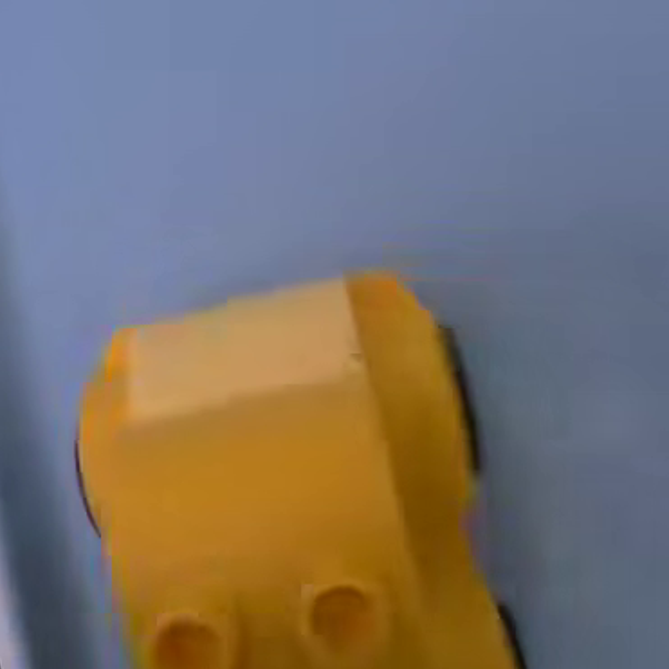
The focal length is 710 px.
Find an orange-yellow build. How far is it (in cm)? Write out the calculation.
Location: (276, 457)
Opposite edges: (125, 621), (467, 547)
Apparent size = sqrt((467 - 125)^2 + (621 - 547)^2) = 350 px
Actual size: about 4.5 cm
Distance = focal length * actual size / apparent size = 710 * 4.5 / 350 = 9.1 cm
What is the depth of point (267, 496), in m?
0.086
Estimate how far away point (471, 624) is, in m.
0.094
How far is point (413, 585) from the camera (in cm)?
8.7
